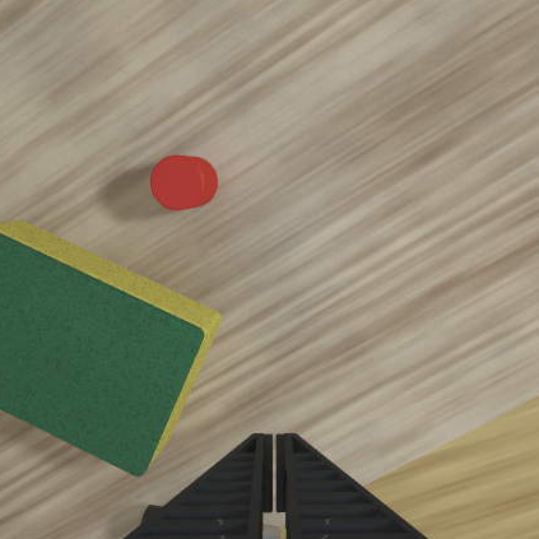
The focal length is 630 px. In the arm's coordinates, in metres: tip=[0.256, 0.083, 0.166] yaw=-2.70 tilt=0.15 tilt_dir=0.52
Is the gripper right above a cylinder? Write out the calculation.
Cylinder: pixel (184, 182)
Going straight down, the gripper lands at: (325, 306)
Gap right in the picture: about -0.058 m
Gap up in the picture: about 0.056 m
Picture right, in the arm's axes = (cos(yaw), sin(yaw)) = (cos(-2.70), sin(-2.70)) = (-0.904, -0.427)
Picture up, in the arm's axes = (-sin(yaw), cos(yaw)) = (0.427, -0.904)
Move = gap right * picture right + gap up * picture up = -0.058 * (-0.904, -0.427) + 0.056 * (0.427, -0.904) = (0.076, -0.026) m
New position = tip + move = (0.256, 0.083) + (0.076, -0.026) = (0.332, 0.057) m
Distance to move = sqrt(0.076^2 + (-0.026)^2) = 0.080 m
Lined up (within 0.02 m)? 0.080 >= 0.02, so no
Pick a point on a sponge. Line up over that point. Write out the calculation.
Sponge: pixel (70, 342)
Going straight down, the gripper lands at: (325, 306)
Gap right in the picture: about -0.105 m
Gap up in the picture: about -0.011 m
Picture right, in the arm's axes = (cos(yaw), sin(yaw)) = (cos(-2.70), sin(-2.70)) = (-0.904, -0.427)
Picture up, in the arm's axes = (-sin(yaw), cos(yaw)) = (0.427, -0.904)
Move = gap right * picture right + gap up * picture up = -0.105 * (-0.904, -0.427) + (-0.011) * (0.427, -0.904) = (0.090, 0.055) m
New position = tip + move = (0.256, 0.083) + (0.090, 0.055) = (0.346, 0.138) m
Distance to move = sqrt(0.090^2 + 0.055^2) = 0.105 m
Already lined up (within 0.02 m)? 0.105 >= 0.02, so no
